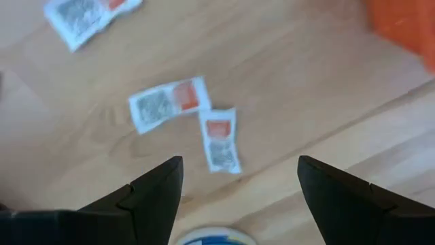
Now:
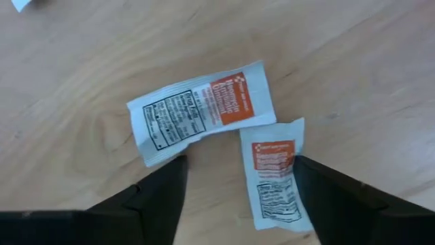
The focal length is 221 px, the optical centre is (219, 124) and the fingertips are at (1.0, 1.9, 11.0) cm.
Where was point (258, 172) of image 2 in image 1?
[210, 137]
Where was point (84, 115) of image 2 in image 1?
[103, 106]
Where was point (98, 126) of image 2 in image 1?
[111, 112]
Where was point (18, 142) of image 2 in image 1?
[61, 123]
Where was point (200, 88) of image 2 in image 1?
[168, 90]
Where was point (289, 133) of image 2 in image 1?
[226, 115]
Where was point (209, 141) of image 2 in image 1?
[175, 119]
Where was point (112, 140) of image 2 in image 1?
[119, 120]
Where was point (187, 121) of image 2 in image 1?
[162, 108]
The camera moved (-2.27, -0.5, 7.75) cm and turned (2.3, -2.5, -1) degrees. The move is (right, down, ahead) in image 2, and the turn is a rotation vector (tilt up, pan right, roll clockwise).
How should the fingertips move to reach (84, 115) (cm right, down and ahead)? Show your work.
Same point in image 1: (103, 106)
Lens distortion: small
Corrected for the turn = (103, 106) rotated by (-2.3, 2.5, 1) degrees = (116, 113)
Shift in x = 116 - 84 = 32 px
Pixels from centre = 116 - 219 = -103 px
Depth = (focal length * move right - pixels from centre * move ahead) / shift = (221 * (-2.27) - (-103) * 7.75) / 32 = (-501.67 - (-798.25)) / 32 = 296.58 / 32 = 9.3 cm
Right of the camera = (x - centre x) * depth / focal length = (84 - 219) * 9.3 / 221 = -5.7 cm
Down from the camera = (y - centre y) * depth / focal length = (115 - 124) * 9.3 / 221 = -0.4 cm
From the fingertips = (right, down, depth) - fingertips = (-5.7, -0.4, 9.3) - (1.0, 1.9, 11.0) = (-6.7, -2.3, -1.7) cm
If I closed now, would that point be between the fingertips? no
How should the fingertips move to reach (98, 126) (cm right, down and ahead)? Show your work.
Same point in image 1: (111, 112)
Lens distortion: small
Corrected for the turn = (111, 112) rotated by (-2.3, 2.5, 1) degrees = (123, 119)
Shift in x = 123 - 98 = 25 px
Pixels from centre = 123 - 219 = -96 px
Depth = (focal length * move right - pixels from centre * move ahead) / shift = (221 * (-2.27) - (-96) * 7.75) / 25 = (-501.67 - (-744)) / 25 = 242.33 / 25 = 9.7 cm
Right of the camera = (x - centre x) * depth / focal length = (98 - 219) * 9.7 / 221 = -5.3 cm
Down from the camera = (y - centre y) * depth / focal length = (126 - 124) * 9.7 / 221 = 0.1 cm
From the fingertips = (right, down, depth) - fingertips = (-5.3, 0.1, 9.7) - (1.0, 1.9, 11.0) = (-6.3, -1.8, -1.3) cm
If I closed now, would that point be between the fingertips? no
